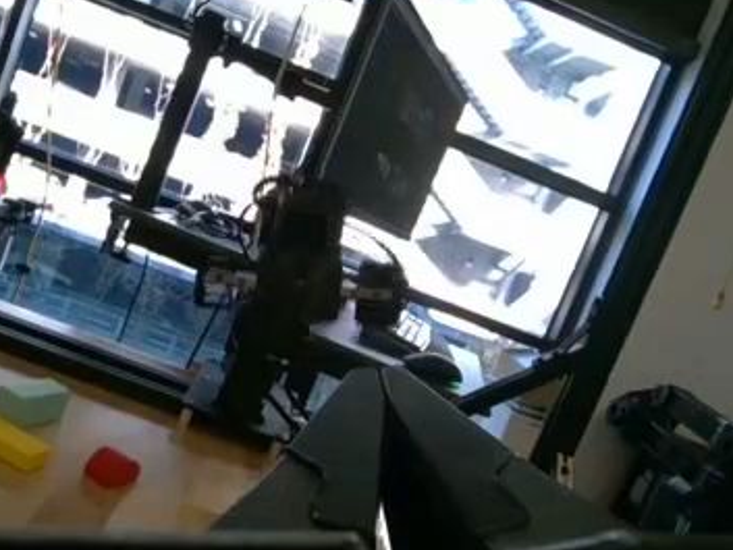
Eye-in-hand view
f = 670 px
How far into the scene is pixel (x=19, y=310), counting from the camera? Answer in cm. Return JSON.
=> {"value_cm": 83.9}
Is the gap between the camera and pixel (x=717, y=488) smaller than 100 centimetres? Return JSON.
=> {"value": true}
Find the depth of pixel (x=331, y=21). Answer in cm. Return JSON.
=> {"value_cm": 333.4}
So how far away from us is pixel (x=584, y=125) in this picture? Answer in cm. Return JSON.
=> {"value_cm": 354.8}
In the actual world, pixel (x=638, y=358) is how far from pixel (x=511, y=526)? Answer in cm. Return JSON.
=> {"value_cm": 337.8}
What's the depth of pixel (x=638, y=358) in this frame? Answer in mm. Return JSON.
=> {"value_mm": 3184}
